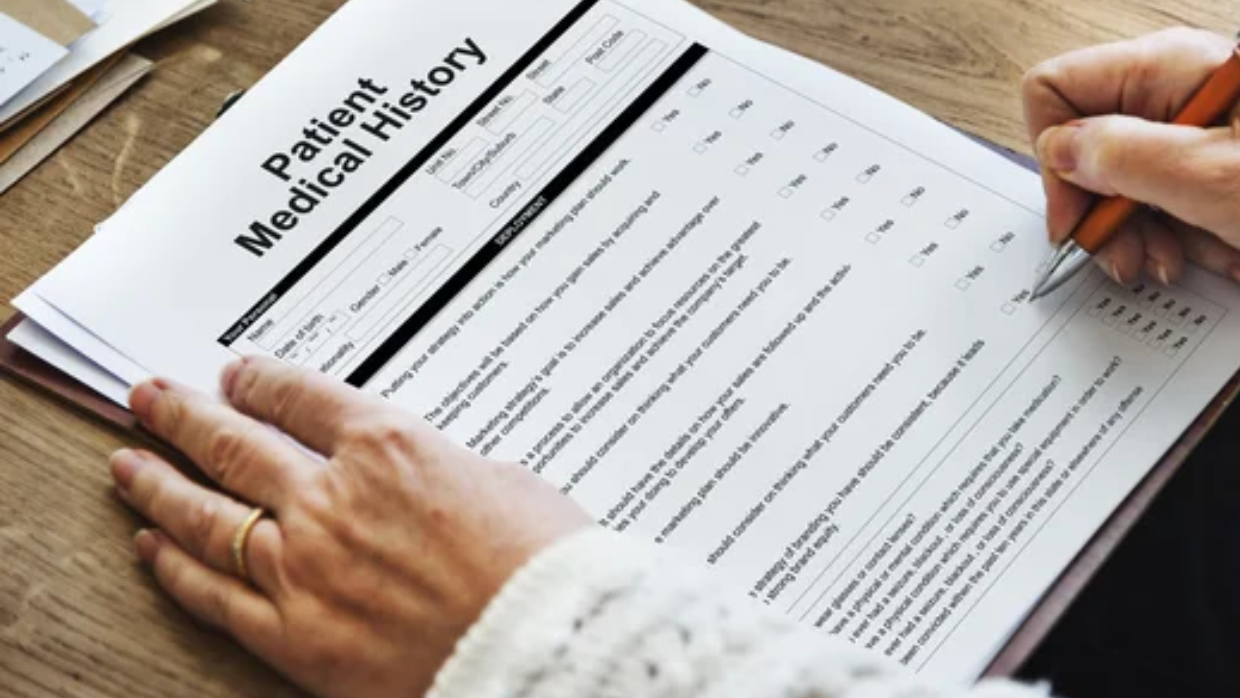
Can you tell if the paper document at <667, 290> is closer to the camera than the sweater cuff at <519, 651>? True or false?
false
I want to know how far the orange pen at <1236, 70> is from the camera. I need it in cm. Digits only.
56.4
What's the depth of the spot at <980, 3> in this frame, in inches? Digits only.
25.1
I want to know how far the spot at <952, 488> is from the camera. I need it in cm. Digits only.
55.3
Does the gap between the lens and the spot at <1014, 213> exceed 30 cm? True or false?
true
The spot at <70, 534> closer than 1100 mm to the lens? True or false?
true
